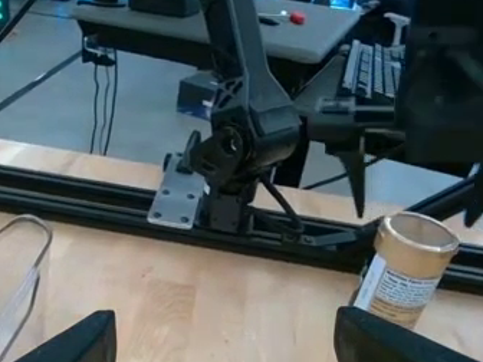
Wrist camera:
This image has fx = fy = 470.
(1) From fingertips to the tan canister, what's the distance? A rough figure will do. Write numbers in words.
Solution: three hundred three millimetres
